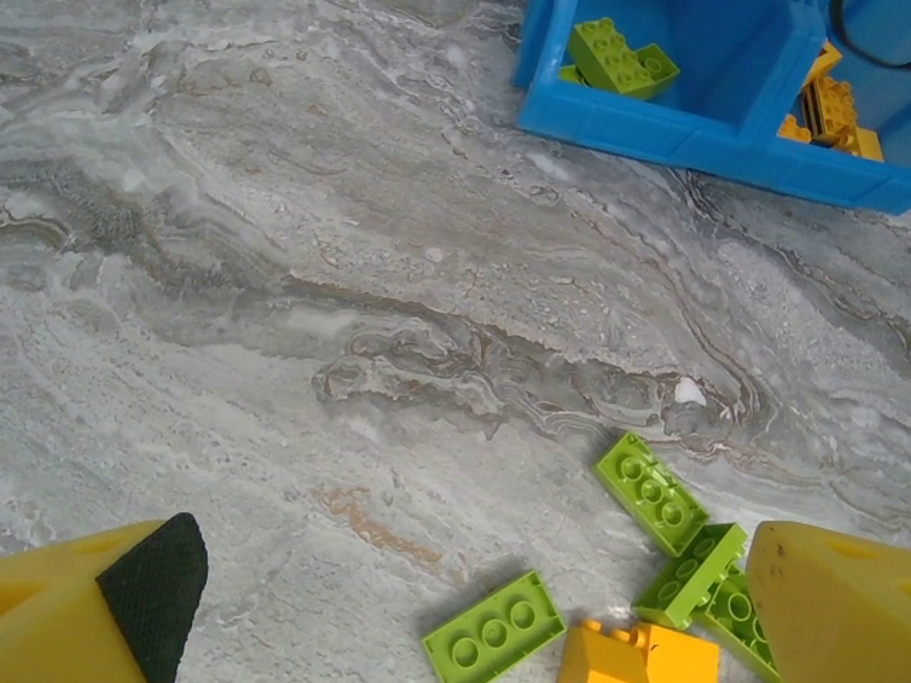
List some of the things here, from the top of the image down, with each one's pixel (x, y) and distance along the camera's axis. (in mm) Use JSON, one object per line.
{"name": "green toy brick", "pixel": [601, 53], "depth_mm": 391}
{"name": "orange toy brick", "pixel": [829, 57], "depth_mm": 457}
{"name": "blue plastic bin", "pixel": [745, 66], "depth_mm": 365}
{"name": "green toy brick", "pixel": [659, 67], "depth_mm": 419}
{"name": "green toy brick", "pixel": [568, 73], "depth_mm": 406}
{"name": "orange toy brick", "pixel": [829, 111], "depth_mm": 449}
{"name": "orange toy brick", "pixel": [790, 128], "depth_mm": 445}
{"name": "orange toy brick", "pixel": [859, 141], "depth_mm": 425}
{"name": "green toy brick", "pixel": [629, 471], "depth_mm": 311}
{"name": "green toy brick", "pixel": [686, 582], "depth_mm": 270}
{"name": "green toy brick", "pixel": [729, 616], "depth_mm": 279}
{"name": "green toy brick", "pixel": [478, 645], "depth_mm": 256}
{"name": "orange toy brick", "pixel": [671, 656], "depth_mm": 271}

